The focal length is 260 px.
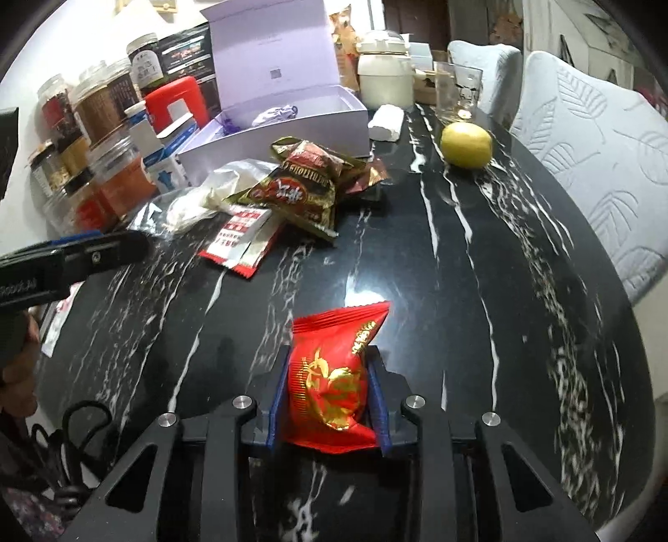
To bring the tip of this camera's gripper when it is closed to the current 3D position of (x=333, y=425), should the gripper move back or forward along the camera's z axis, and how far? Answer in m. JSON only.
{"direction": "back", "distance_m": 0.042}

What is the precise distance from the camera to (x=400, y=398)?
0.08 m

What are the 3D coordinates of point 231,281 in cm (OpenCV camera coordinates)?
(-7.0, -0.2, 17.7)

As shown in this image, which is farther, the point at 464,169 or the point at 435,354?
the point at 464,169

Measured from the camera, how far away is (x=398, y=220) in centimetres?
19.2

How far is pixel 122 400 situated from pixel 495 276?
0.27 meters

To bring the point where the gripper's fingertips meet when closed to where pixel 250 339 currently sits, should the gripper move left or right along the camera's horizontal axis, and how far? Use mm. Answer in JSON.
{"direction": "left", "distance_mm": 48}

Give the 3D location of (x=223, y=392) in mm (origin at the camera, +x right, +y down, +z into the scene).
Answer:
(-59, 60, 126)

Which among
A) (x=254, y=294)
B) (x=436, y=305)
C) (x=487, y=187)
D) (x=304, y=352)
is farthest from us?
(x=487, y=187)

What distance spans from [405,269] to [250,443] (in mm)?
135

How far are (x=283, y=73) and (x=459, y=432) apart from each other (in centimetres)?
51.8

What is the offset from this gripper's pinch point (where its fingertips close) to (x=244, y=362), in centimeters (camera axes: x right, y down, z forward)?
(-4.9, 0.8, 0.7)

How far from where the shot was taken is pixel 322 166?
0.541ft

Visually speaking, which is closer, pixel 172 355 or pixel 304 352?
pixel 304 352

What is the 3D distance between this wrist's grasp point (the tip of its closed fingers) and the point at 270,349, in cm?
3.6

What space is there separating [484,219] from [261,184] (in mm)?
179

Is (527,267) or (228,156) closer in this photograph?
(527,267)

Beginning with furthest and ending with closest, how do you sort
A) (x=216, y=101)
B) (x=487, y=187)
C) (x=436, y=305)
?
(x=216, y=101) → (x=487, y=187) → (x=436, y=305)

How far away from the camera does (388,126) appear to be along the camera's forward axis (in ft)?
0.92

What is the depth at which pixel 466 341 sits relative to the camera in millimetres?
126

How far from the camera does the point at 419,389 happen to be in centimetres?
11.5

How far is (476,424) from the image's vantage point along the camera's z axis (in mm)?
64

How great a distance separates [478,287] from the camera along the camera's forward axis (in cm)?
14.5

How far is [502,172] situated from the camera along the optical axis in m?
0.23

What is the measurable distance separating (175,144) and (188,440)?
329 millimetres

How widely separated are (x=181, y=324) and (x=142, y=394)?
0.193ft

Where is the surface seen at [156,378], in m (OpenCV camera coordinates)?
(-0.114, 0.062, 0.134)
